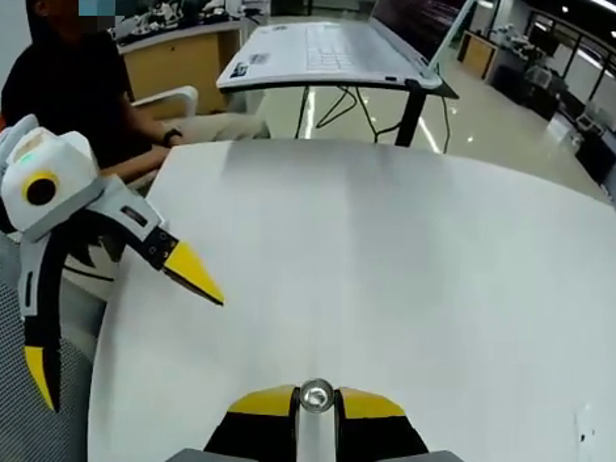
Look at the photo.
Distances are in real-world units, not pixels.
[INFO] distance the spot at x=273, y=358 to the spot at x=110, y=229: 17.3 cm
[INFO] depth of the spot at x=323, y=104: 213.3 cm
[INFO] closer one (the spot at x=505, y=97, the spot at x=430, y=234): The spot at x=430, y=234
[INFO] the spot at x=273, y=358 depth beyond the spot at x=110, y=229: 5.4 cm
